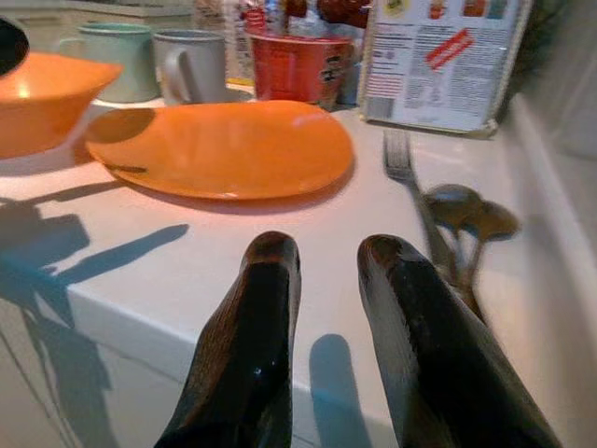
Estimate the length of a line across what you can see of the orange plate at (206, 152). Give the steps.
Real span ≈ 21.0 cm
Endpoints: (95, 158), (351, 145)
Span in pixels = √((351 - 95)² + (158 - 145)²) = 256 px
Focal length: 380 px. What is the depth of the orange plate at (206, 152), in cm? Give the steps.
Depth = focal length · real span / span in pixels = 380 · 21.0 / 256 = 31.2 cm
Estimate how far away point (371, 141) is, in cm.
39.6
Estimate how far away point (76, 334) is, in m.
0.213
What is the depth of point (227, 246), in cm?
22.3
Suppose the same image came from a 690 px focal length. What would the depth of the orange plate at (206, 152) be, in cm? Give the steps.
Depth = focal length · real span / span in pixels = 690 · 21.0 / 256 = 56.6 cm
